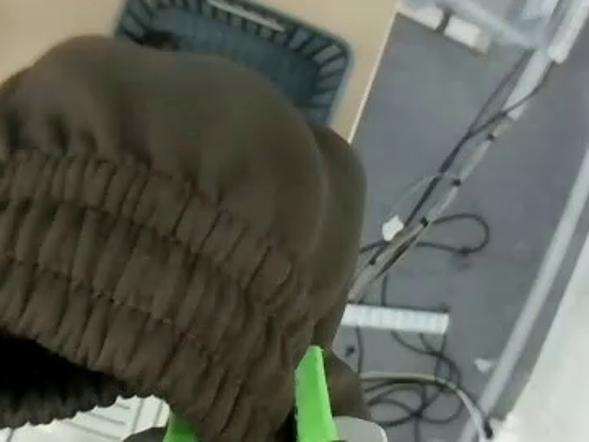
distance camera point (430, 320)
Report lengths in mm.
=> 1724 mm or so.
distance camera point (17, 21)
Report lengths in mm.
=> 607 mm or so.
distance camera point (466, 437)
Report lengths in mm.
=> 1803 mm or so.
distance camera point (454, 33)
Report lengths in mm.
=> 1583 mm or so.
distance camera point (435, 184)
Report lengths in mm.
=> 1656 mm or so.
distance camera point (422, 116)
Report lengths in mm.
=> 1621 mm or so.
